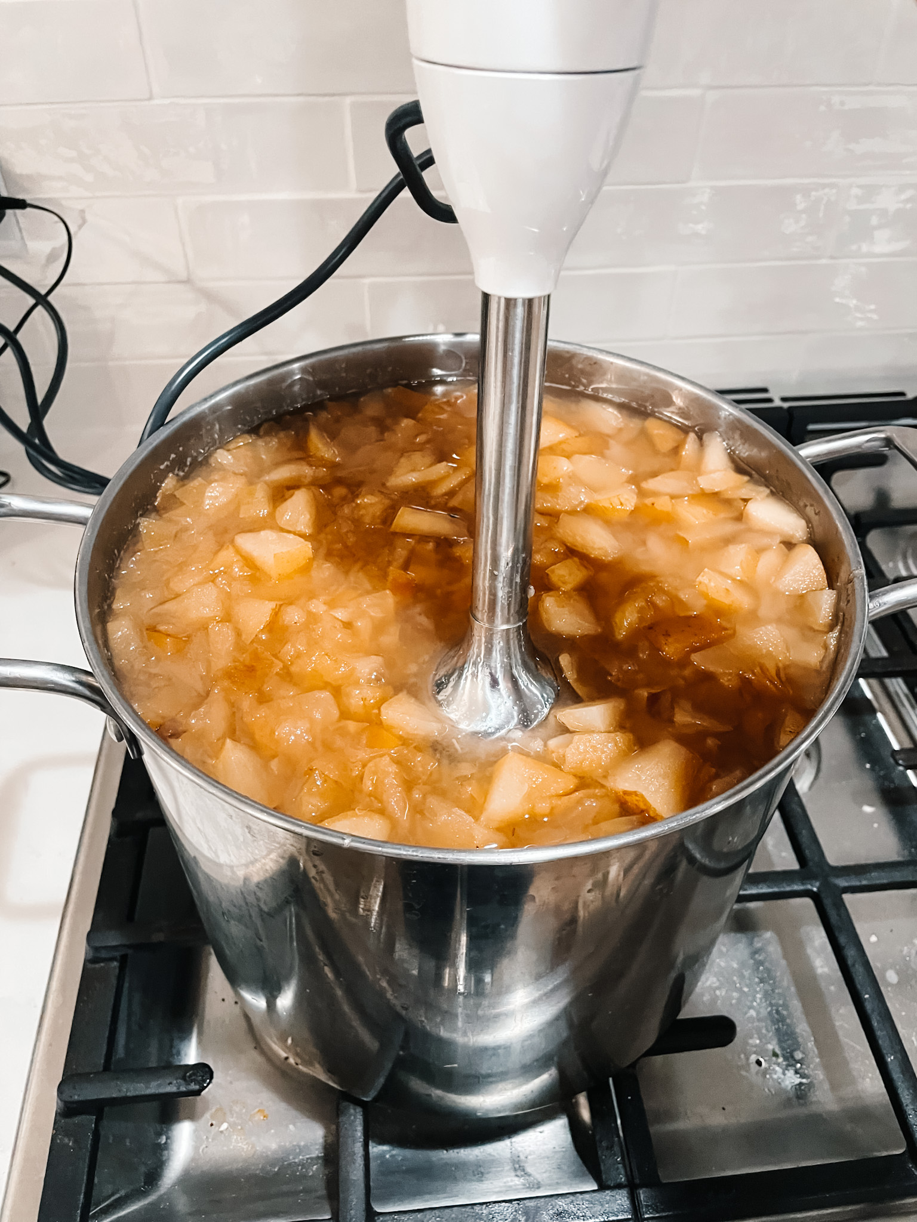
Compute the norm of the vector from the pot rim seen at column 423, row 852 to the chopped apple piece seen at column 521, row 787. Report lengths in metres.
My estimate is 0.084 metres.
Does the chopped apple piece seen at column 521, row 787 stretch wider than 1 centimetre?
Yep.
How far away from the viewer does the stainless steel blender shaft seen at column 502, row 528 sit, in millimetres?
Maybe 486 millimetres.
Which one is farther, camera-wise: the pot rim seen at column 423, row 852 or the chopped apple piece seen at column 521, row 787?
That would be the chopped apple piece.
